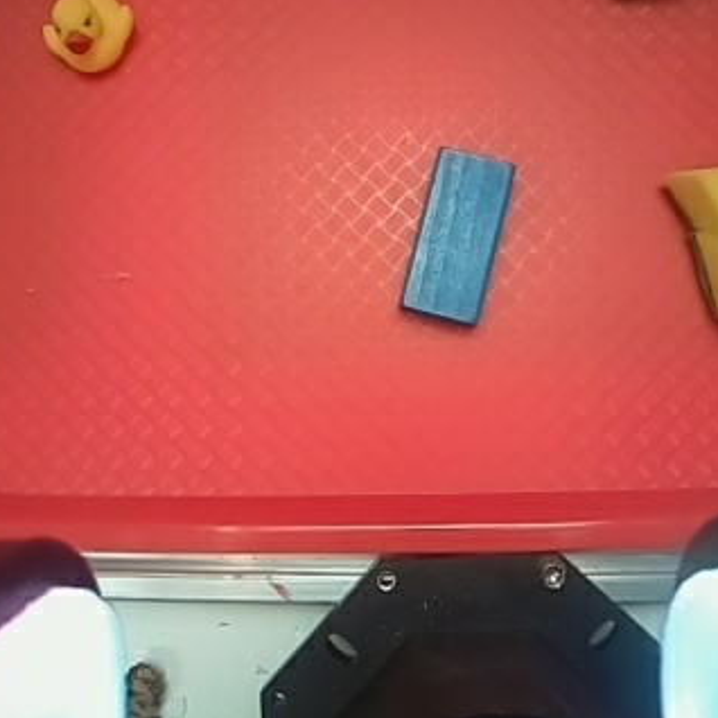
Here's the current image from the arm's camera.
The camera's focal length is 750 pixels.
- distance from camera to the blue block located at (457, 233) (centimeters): 27.8
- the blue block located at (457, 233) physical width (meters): 0.029
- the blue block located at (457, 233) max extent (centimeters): 6.2
